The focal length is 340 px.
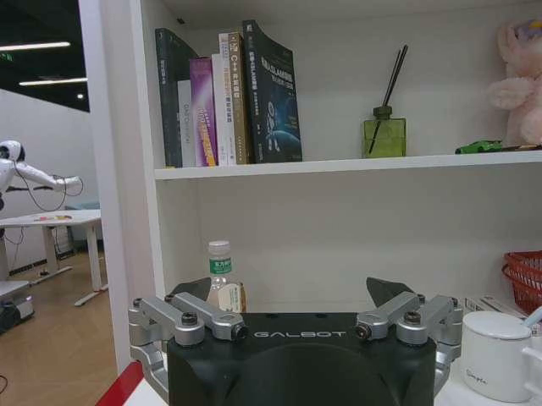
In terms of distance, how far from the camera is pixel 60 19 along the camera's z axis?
5.211 m

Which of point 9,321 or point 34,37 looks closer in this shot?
point 9,321

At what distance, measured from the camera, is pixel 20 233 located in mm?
3919

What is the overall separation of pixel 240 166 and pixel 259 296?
1.331 ft

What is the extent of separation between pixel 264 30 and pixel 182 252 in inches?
21.15

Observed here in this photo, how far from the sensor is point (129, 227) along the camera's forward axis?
86.1 centimetres

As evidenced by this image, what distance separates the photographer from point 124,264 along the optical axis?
870 mm

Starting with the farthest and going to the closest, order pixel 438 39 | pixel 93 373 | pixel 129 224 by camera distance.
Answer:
pixel 93 373 > pixel 129 224 > pixel 438 39

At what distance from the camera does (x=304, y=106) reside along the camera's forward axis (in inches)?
30.76

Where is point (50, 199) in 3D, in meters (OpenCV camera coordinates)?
(-2.946, -0.117, 4.370)

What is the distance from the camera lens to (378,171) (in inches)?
23.02

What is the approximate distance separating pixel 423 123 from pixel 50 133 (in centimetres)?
534.8

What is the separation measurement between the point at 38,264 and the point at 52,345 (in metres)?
2.575

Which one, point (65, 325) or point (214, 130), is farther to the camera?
point (65, 325)

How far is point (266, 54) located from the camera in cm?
64.8

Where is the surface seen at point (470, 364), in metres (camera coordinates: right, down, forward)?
(0.290, 0.230, 0.487)

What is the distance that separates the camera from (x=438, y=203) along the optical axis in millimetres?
787

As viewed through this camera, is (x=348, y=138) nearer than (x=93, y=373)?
Yes

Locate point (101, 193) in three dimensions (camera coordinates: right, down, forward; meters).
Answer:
(-0.358, -0.031, 0.691)

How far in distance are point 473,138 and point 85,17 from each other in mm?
867

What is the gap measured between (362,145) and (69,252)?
209.57 inches

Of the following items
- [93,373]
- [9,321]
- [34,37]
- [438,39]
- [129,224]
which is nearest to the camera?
[438,39]

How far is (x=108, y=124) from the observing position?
0.830 meters
